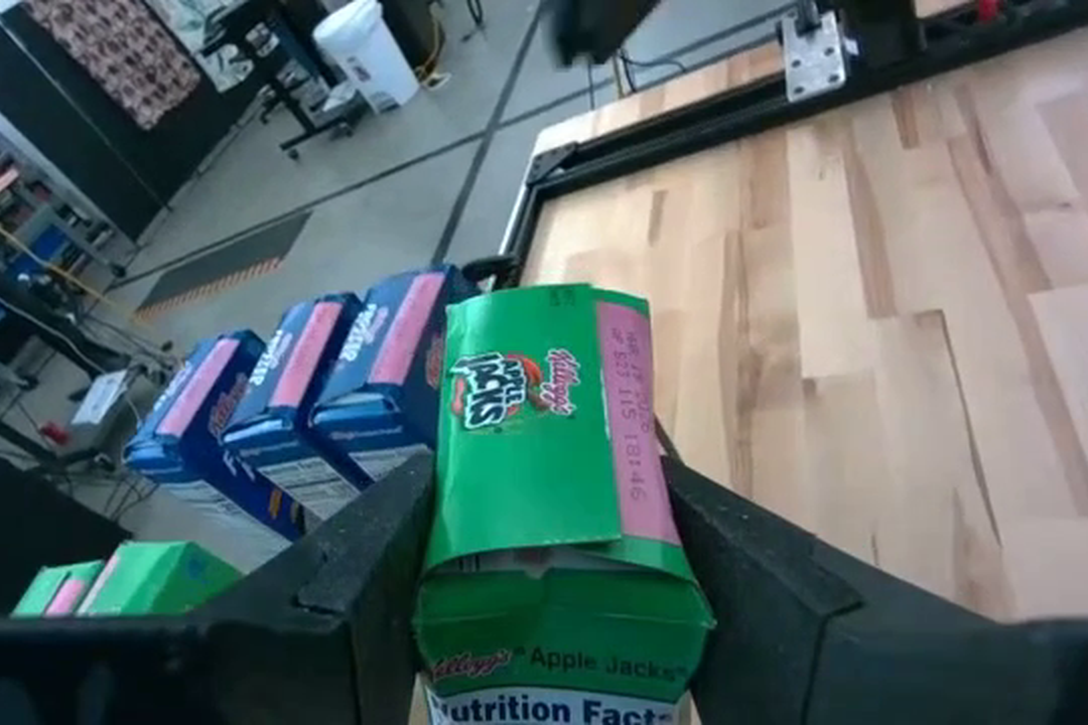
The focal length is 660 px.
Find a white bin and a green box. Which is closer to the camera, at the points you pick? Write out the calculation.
White bin: at (351, 33), depth ≈ 390.6 cm
Green box: at (164, 574), depth ≈ 21.5 cm
Comparison: 21.5 < 390.6
Closer to the camera: green box
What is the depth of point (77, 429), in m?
3.028
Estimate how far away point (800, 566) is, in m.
0.067
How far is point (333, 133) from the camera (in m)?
4.521
